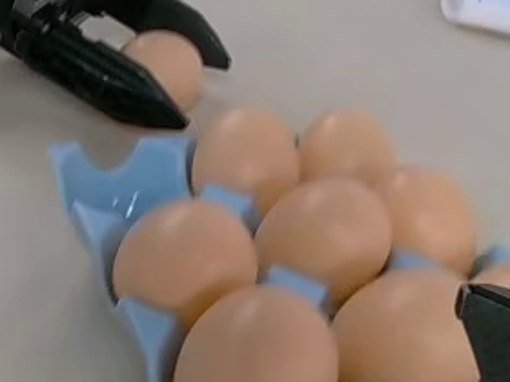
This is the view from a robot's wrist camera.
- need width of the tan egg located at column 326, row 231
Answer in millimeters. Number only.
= 40
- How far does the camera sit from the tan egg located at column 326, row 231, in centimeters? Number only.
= 23.4
